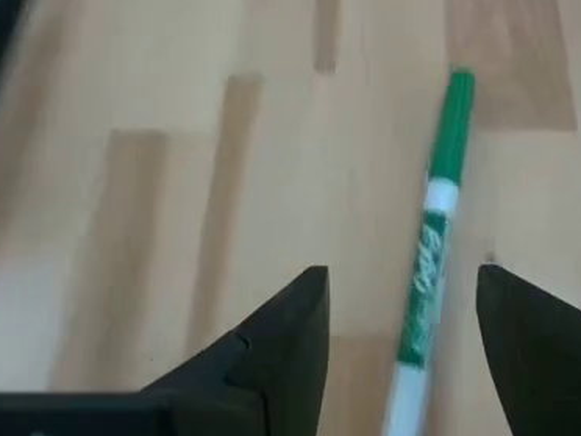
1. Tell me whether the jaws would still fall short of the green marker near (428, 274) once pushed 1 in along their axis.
Yep
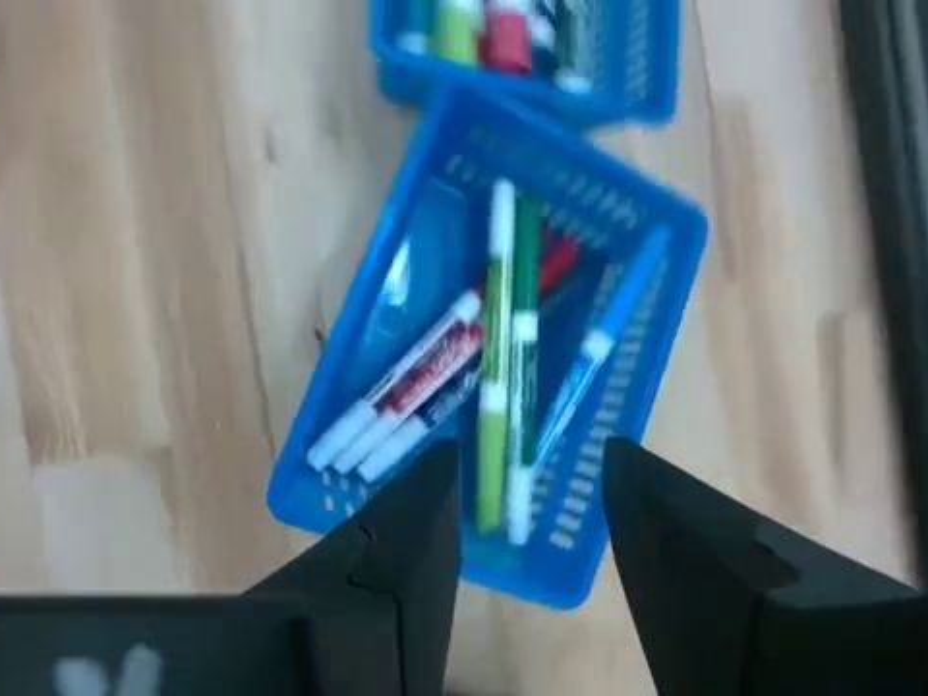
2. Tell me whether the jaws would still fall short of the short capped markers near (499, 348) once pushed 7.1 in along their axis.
Nope
